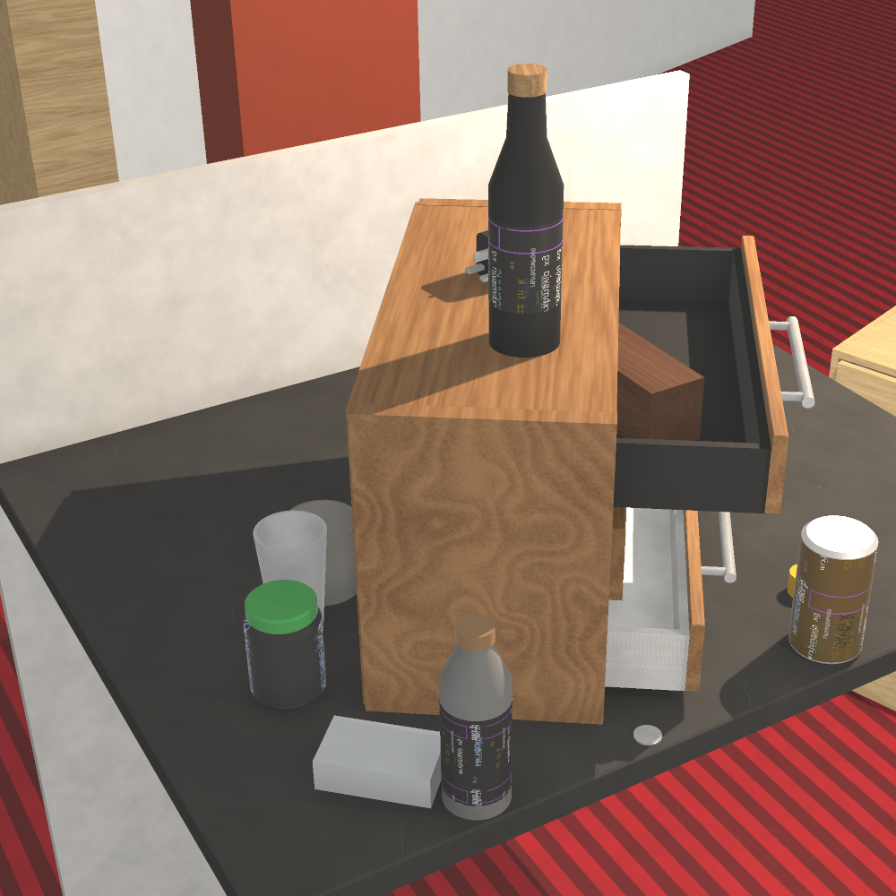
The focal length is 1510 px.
Checking: how far is the bottle at <476, 723> from the jar at <284, 643>? I need it in metres. Just the number.

0.21

At what distance from the camera does the bottle at <476, 723> appear? I need it in metres. Just the number.

1.15

Are the camera and the block at <379, 762> separated by more than 0.7 m?

Yes.

Which one is deeper in the image, pixel <444, 874> or the jar at <284, 643>?

pixel <444, 874>

